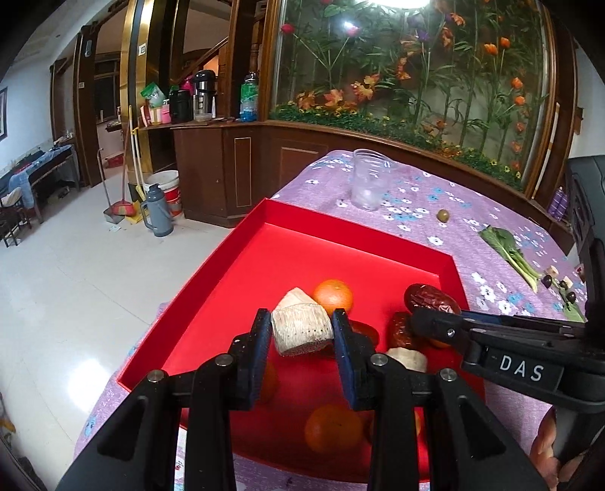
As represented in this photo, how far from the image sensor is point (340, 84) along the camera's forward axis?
1036 millimetres

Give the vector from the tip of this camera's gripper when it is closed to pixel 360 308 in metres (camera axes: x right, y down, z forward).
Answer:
(0.053, 0.014, 0.070)

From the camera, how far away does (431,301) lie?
0.143m

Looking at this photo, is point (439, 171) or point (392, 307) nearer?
point (392, 307)

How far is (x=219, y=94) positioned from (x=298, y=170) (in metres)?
0.781

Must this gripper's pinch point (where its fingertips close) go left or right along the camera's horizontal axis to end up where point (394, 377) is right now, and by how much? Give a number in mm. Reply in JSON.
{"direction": "right", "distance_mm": 32}

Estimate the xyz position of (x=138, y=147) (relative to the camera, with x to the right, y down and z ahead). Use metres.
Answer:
(-1.331, -0.876, 1.406)

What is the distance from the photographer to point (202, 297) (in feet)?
0.571

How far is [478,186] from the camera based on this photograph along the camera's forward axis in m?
1.052

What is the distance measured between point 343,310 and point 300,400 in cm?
7.2

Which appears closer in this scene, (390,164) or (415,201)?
(390,164)

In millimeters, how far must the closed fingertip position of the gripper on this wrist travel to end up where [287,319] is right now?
15

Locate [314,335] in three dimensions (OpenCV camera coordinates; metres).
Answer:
(0.006, 0.041, 0.113)

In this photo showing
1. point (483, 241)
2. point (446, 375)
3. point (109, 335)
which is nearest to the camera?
point (446, 375)

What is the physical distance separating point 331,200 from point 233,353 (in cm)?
32.3

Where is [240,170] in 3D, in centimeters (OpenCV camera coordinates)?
(-39.3, -54.0, 138.3)

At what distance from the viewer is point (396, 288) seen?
226 millimetres

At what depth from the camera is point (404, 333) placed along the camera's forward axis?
159mm

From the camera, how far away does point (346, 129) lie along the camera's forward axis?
116.8 centimetres

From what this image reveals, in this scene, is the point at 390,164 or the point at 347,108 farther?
the point at 347,108

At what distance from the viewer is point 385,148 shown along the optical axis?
1130 mm

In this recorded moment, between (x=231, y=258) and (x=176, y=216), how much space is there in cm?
174.1

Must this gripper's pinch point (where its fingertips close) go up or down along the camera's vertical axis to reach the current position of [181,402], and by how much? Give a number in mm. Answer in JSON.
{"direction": "down", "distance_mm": 20}

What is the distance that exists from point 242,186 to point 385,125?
98.3 centimetres

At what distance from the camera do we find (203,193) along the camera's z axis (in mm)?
1472

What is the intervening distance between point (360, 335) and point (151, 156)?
82.02 inches

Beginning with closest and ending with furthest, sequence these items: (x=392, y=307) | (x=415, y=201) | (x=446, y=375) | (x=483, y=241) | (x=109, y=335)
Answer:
(x=446, y=375) → (x=392, y=307) → (x=483, y=241) → (x=415, y=201) → (x=109, y=335)
